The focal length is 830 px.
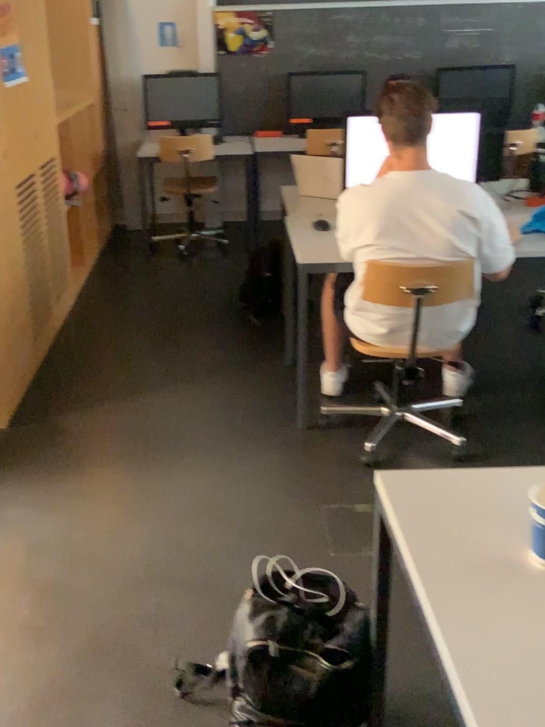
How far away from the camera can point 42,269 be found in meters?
4.18

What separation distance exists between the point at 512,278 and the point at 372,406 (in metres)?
1.38

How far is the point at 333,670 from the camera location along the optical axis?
1785 mm

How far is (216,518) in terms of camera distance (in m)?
2.77

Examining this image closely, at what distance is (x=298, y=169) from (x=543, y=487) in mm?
2842

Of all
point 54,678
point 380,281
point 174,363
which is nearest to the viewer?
point 54,678

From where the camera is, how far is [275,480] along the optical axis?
300 cm

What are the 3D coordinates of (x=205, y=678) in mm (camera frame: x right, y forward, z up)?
(-164, 2048, -765)

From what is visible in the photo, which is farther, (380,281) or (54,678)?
(380,281)

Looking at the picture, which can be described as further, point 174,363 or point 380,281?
point 174,363

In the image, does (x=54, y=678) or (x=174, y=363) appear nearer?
(x=54, y=678)

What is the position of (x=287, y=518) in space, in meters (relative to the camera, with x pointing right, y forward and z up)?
(0.05, 2.78, -0.51)

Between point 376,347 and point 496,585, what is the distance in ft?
5.77

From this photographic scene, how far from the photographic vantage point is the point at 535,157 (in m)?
3.76

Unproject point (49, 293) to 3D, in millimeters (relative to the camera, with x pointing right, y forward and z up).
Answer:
(-1189, 4364, 373)

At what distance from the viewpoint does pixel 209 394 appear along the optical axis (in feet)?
12.0

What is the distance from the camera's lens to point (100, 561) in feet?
8.39

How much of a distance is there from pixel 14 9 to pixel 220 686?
9.95 ft

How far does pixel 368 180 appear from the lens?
2935 millimetres

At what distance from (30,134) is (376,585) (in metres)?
2.98

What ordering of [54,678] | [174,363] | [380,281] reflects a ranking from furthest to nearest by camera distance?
1. [174,363]
2. [380,281]
3. [54,678]

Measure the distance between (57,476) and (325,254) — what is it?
1281 millimetres

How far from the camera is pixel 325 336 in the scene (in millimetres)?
3622
